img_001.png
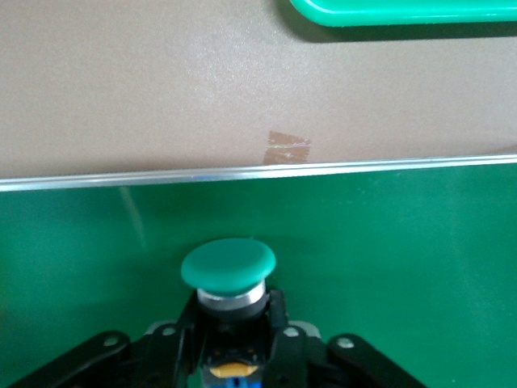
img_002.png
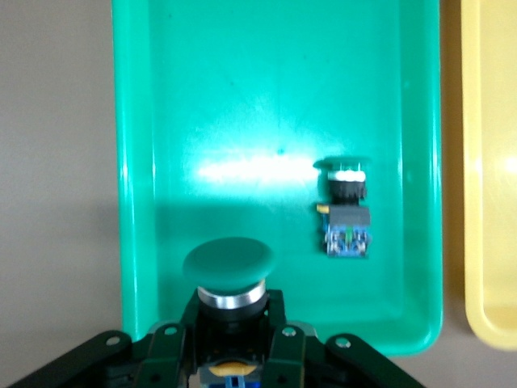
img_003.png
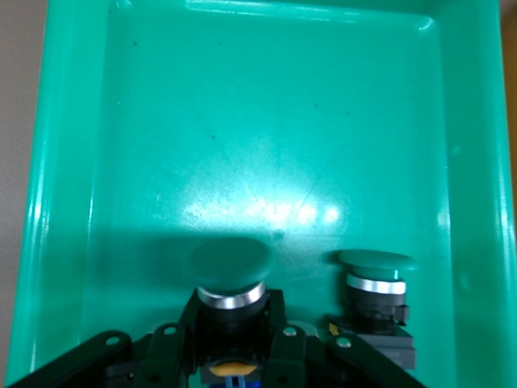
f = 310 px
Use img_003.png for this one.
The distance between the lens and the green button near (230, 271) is 126 mm.
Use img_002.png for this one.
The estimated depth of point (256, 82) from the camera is 262 mm.
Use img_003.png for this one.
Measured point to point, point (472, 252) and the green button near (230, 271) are 145 mm apart.
